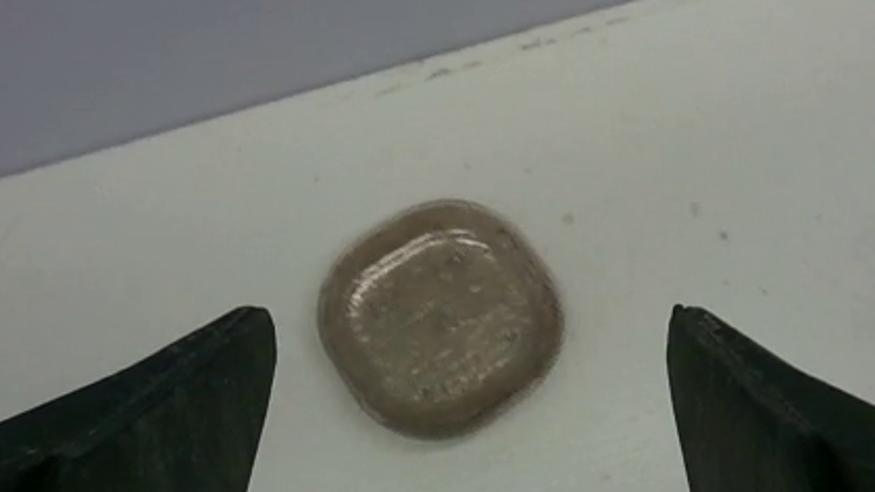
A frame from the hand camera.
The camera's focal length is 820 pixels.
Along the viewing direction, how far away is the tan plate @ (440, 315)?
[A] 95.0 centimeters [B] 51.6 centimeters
[B] 51.6 centimeters

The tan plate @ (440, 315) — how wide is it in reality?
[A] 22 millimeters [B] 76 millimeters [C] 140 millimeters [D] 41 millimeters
[C] 140 millimeters

